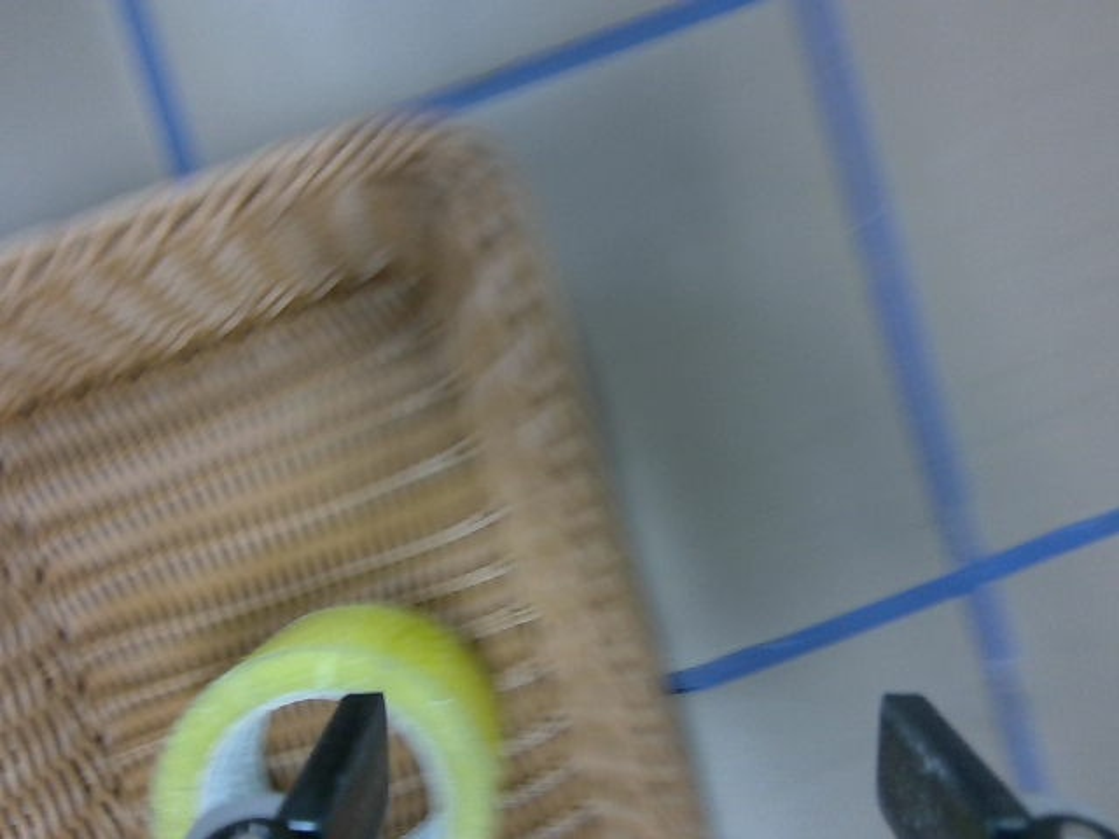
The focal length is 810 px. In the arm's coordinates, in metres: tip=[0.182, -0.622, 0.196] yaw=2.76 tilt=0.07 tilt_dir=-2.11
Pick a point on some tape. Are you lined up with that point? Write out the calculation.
Tape: pixel (343, 651)
Going straight down, the gripper lands at: (599, 584)
Offset right in the image: about -0.086 m
Offset up in the image: about -0.024 m
Image right, in the arm's axes = (cos(yaw), sin(yaw)) = (cos(2.76), sin(2.76)) = (-0.928, 0.372)
Image up, in the arm's axes = (-sin(yaw), cos(yaw)) = (-0.372, -0.928)
Move = offset right * image right + offset up * image up = -0.086 * (-0.928, 0.372) + (-0.024) * (-0.372, -0.928) = (0.089, -0.010) m
Target = tip + move = (0.182, -0.622) + (0.089, -0.010) = (0.271, -0.632) m
Length of the move = sqrt(0.089^2 + (-0.010)^2) = 0.090 m
Lined up (within 0.02 m)? 0.090 >= 0.02, so no
